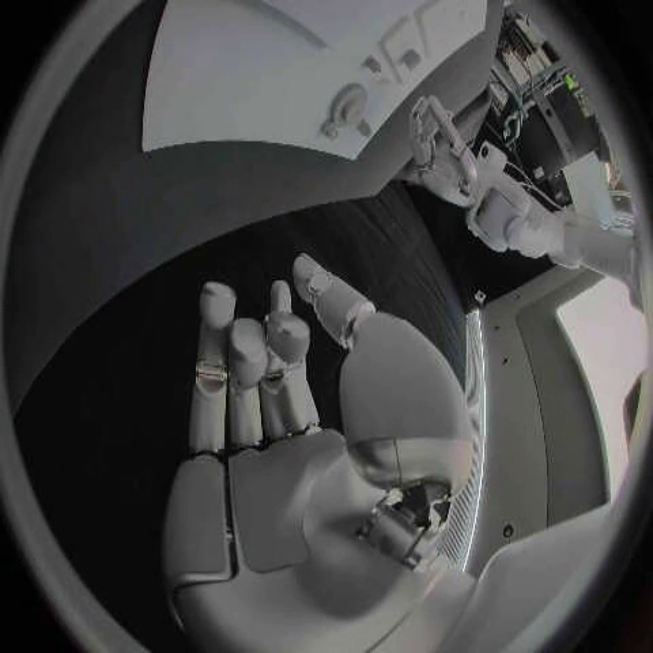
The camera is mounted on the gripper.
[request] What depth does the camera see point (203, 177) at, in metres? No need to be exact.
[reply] The depth is 0.16 m.
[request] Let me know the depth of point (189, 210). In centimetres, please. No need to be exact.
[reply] That's 18 cm.
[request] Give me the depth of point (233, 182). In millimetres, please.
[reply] I'd say 200 mm.
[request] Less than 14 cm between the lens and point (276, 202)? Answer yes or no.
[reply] No.
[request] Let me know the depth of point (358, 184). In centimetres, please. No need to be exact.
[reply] I'd estimate 52 cm.
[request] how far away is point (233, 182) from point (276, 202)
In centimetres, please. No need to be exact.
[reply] roughly 13 cm
